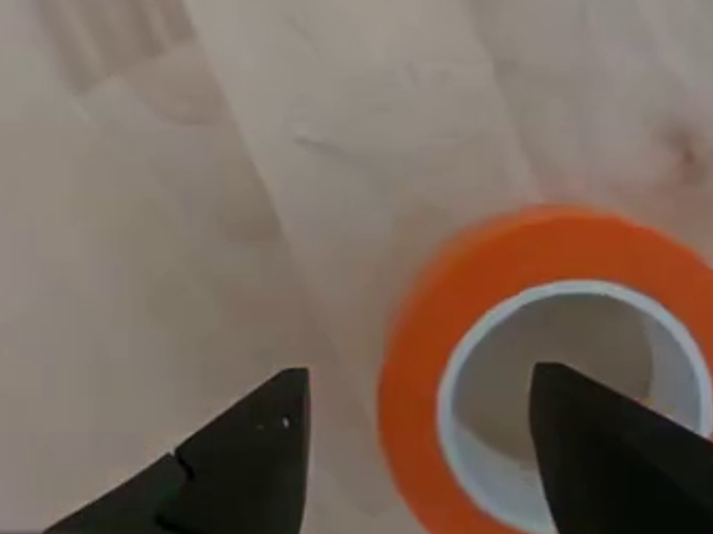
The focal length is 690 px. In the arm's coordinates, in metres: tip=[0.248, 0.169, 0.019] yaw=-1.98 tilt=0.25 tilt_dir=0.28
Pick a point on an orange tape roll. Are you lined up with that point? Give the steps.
Orange tape roll: at (424, 388)
Spot straight below the gripper: (417, 391)
Error right in the picture ≈ 0.001 m
Error up in the picture ≈ 0.002 m
Picture right, in the arm's axes = (cos(yaw), sin(yaw)) = (cos(-1.98), sin(-1.98)) = (-0.398, -0.917)
Picture up, in the arm's axes = (-sin(yaw), cos(yaw)) = (0.917, -0.398)
Move = error right × picture right + error up × picture up = 0.001 × (-0.398, -0.917) + 0.002 × (0.917, -0.398) = (0.001, -0.002) m
Target = tip + move = (0.248, 0.169) + (0.001, -0.002) = (0.249, 0.167) m
Length of the move = √(0.001² + (-0.002)²) = 0.002 m
Lined up (within 0.02 m)? 0.002 < 0.02, so yes
